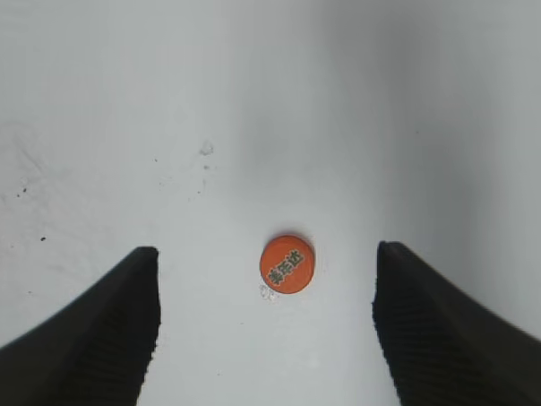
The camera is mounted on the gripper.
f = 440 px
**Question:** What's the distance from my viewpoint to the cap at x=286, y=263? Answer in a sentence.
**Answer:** Its depth is about 227 millimeters.

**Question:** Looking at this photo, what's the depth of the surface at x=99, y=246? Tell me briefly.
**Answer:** 251 millimeters from the camera.

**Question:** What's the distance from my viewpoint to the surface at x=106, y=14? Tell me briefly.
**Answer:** Roughly 231 millimeters from the viewpoint.

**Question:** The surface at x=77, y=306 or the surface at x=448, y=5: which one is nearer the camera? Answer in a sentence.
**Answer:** The closer one is the surface at x=77, y=306.

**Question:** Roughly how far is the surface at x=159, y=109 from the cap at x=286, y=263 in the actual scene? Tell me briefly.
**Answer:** About 106 millimeters apart.

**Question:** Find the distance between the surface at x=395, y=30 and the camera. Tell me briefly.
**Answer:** Roughly 213 millimeters from the viewpoint.

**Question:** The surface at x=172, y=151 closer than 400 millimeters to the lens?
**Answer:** Yes

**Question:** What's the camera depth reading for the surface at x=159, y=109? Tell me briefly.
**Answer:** 235 millimeters or so.

